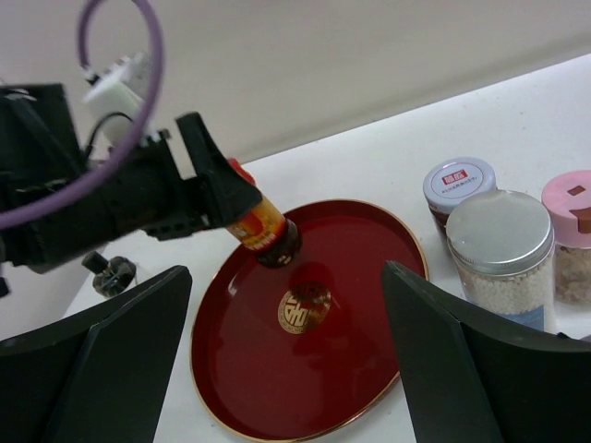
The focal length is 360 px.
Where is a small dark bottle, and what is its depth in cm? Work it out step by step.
Location: (115, 272)
Endpoints: (93, 278), (128, 261)
Size in the image = √((128 - 93)² + (278 - 261)²) = 39 px
Physical size ≈ 5.2 cm
Depth = focal length · physical size / size in the image = 360 · 5.2 / 39 = 48.0 cm
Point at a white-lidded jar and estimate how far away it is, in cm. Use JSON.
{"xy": [500, 230], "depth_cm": 21.4}
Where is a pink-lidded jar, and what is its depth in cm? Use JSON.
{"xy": [567, 193], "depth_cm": 25.4}
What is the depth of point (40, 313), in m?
0.731
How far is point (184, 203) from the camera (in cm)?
30.4
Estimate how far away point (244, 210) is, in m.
0.357
